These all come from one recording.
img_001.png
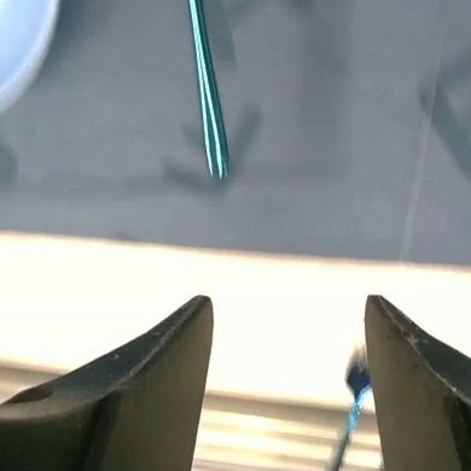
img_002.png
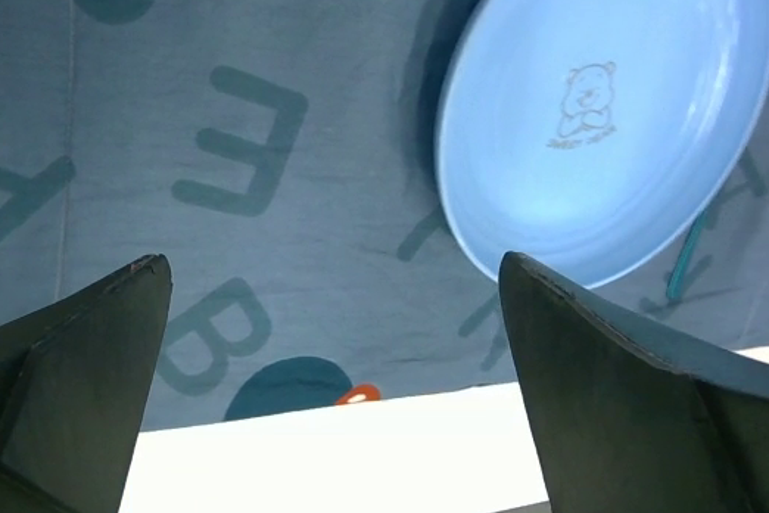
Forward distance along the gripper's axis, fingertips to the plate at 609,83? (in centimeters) 15.0 cm more.
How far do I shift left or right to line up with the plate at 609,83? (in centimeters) Just about 14.0 cm right.
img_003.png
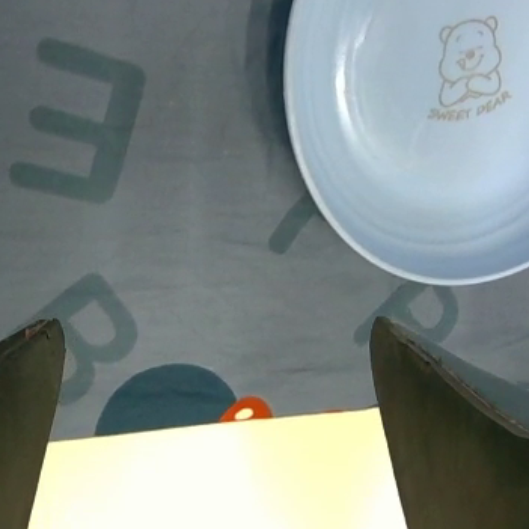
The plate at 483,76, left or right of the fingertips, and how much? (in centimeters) 12.3 cm right, more or less.
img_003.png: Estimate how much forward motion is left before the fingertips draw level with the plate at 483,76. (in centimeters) 15.8 cm in the pointing direction.
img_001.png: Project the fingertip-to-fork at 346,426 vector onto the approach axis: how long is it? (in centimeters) I'd say 3.7 cm.
